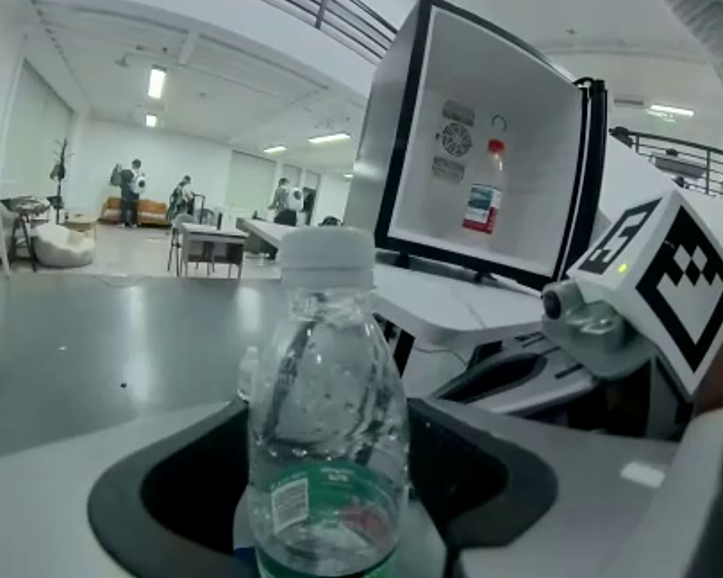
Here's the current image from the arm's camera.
Prompt: Estimate depth: pixel x=372, y=68.
Response: 277 cm

Prompt: Please report how much more distance separates the camera from pixel x=259, y=200 than from pixel x=513, y=166.
Response: 536 cm

Prompt: Which would the camera see as farther away: pixel x=368, y=191 or pixel x=104, y=264?
Response: pixel x=104, y=264

Prompt: camera to pixel x=149, y=189 distance pls
Response: 486 cm

